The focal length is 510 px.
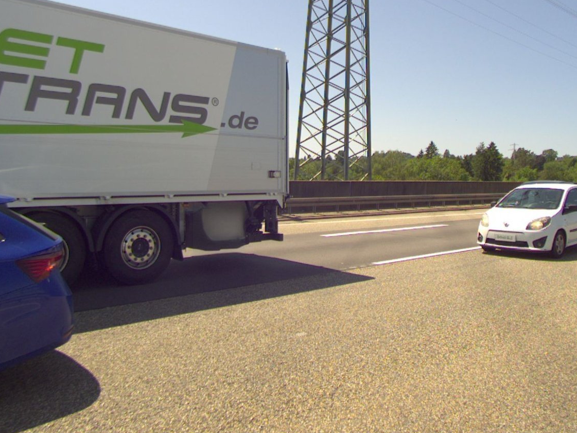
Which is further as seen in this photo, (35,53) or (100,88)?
(100,88)

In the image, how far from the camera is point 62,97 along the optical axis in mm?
6401

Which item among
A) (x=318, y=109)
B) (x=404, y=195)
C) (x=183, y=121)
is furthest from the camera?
(x=318, y=109)

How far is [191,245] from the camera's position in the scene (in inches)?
324

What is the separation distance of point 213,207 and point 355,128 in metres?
47.5

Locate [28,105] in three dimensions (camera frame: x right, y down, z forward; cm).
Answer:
(-318, -131, 615)

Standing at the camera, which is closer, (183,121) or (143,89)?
(143,89)

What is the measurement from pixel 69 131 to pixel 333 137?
48256mm

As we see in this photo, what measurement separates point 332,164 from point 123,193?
54384 millimetres

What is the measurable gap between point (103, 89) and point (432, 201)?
75.8 ft

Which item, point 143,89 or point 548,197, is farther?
point 548,197

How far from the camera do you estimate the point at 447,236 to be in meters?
13.9

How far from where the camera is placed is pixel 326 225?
670 inches

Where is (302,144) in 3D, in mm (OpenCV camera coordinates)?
(1532, -7591, 55755)

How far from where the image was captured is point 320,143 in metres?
60.3

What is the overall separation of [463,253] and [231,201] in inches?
198

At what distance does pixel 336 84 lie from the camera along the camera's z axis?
59533 mm

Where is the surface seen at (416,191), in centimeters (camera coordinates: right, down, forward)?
(663, -124, 2647)

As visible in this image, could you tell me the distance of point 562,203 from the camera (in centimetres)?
1045

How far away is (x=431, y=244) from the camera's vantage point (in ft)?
39.5

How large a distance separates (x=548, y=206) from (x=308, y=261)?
517 cm

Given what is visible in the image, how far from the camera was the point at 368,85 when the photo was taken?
57121mm

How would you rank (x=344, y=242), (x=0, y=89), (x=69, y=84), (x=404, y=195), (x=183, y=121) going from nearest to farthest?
(x=0, y=89)
(x=69, y=84)
(x=183, y=121)
(x=344, y=242)
(x=404, y=195)
